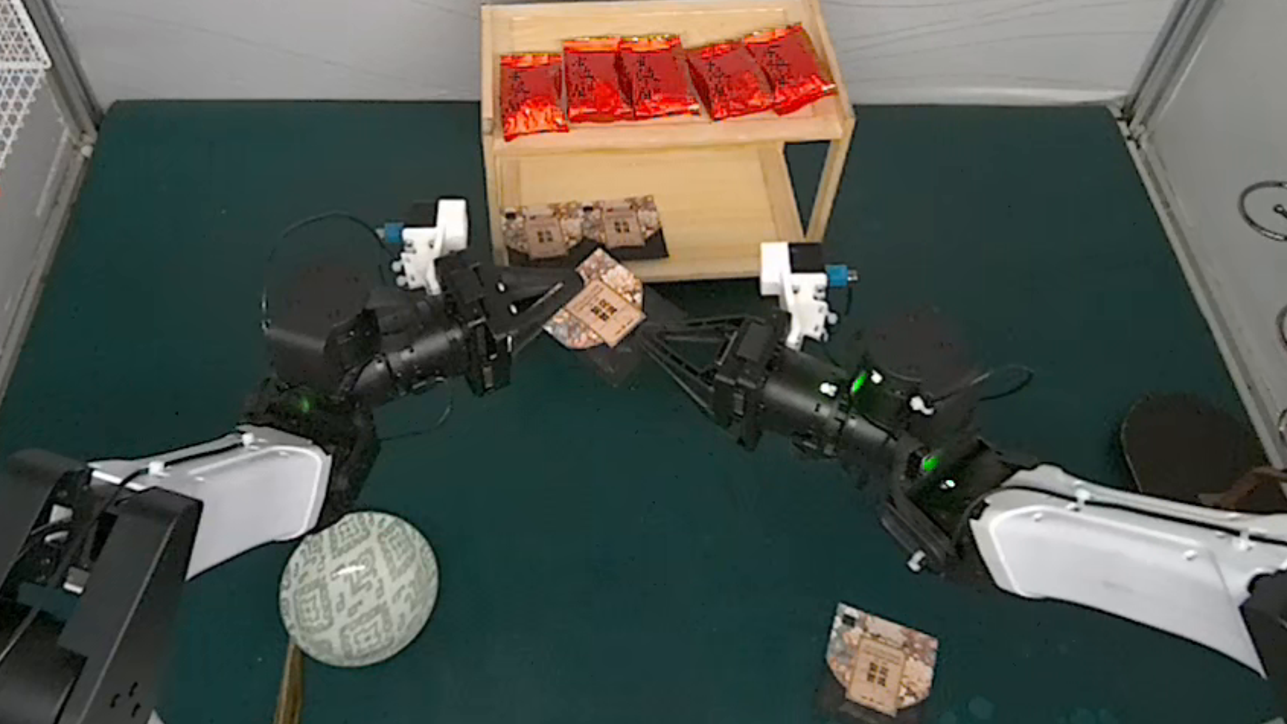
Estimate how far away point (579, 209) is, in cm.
112.3
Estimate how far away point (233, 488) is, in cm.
57.9
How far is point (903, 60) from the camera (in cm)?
121.5
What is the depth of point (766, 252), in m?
0.804
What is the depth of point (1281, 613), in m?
0.466
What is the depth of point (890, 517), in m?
0.688
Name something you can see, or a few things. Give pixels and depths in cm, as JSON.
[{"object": "green patterned bowl", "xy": [358, 587], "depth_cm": 88.7}]
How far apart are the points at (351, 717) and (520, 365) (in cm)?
30.1
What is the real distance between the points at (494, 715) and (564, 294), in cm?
32.4
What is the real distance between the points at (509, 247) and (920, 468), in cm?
51.6
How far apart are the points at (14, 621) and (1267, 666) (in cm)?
53.1
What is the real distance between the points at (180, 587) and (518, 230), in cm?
62.6
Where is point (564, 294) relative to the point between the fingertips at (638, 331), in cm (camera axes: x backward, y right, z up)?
-1.6, -5.3, 2.5
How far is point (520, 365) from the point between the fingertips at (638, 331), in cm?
8.8
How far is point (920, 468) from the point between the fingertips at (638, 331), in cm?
21.6
